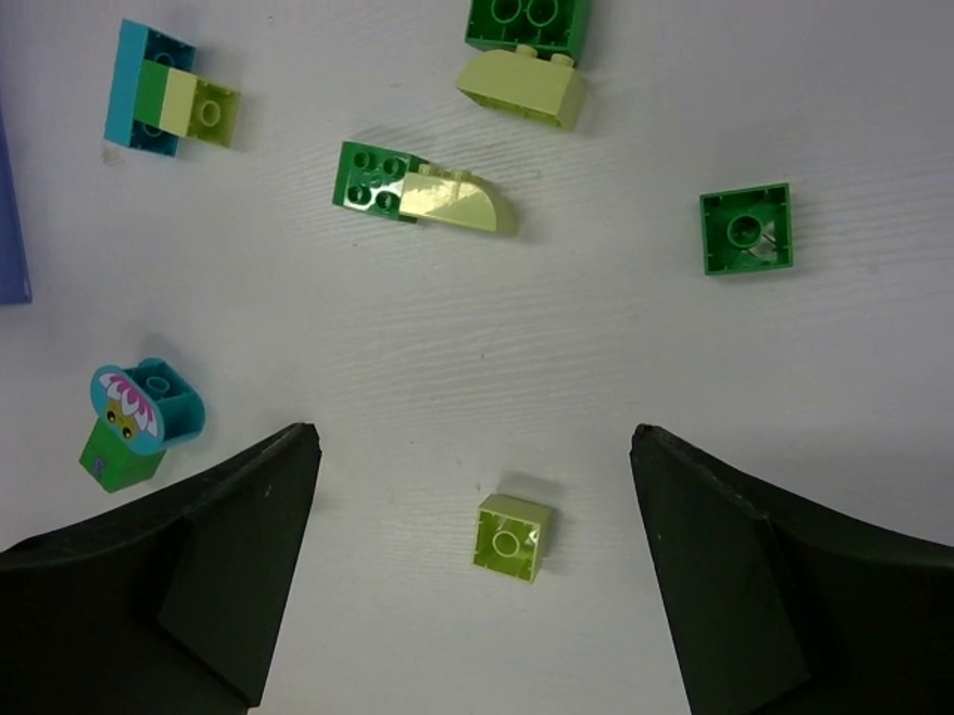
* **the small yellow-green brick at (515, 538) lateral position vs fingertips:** 0.020 metres right
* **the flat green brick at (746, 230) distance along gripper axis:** 0.103 metres
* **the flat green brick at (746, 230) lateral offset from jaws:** 0.105 metres right
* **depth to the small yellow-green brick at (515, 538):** 0.277 metres
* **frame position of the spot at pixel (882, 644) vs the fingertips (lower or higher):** lower
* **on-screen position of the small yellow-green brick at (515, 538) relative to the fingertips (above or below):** below
